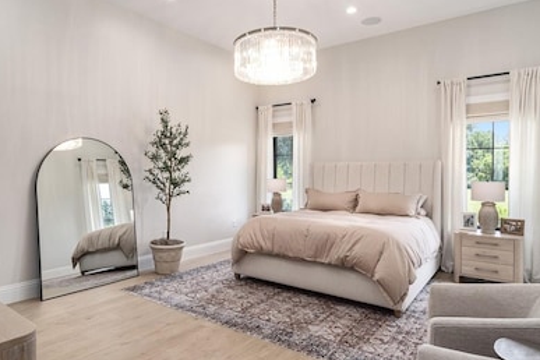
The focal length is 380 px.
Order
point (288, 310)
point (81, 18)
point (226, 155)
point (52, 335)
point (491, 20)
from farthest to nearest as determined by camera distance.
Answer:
point (226, 155), point (491, 20), point (81, 18), point (288, 310), point (52, 335)

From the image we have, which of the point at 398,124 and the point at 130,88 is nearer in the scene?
the point at 130,88

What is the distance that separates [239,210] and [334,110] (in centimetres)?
217

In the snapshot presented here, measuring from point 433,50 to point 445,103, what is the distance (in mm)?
738

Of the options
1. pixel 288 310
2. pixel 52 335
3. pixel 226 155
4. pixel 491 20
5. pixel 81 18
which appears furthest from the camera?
pixel 226 155

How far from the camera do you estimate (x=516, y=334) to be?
4.94ft

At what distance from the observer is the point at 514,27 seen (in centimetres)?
451

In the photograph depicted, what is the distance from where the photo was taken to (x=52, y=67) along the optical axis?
145 inches

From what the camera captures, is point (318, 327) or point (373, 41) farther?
point (373, 41)

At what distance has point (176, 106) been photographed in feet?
16.5

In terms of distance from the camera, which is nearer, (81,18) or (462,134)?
(81,18)

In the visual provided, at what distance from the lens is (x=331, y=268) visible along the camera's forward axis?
355 cm

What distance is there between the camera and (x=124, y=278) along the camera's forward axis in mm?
4206

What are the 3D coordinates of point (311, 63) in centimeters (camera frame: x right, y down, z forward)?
(36, -104, 339)

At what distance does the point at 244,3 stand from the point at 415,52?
7.77ft

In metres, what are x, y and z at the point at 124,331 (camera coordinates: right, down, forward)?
(-1.13, 1.18, 2.84)

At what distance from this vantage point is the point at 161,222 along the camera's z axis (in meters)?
4.87

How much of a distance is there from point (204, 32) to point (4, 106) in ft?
8.99

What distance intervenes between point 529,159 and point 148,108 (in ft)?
14.6

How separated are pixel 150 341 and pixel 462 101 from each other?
436 cm

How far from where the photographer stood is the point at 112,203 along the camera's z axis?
166 inches

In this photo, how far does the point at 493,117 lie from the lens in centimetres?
465

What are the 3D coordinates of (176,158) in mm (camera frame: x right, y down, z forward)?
(-1220, -278, 4772)
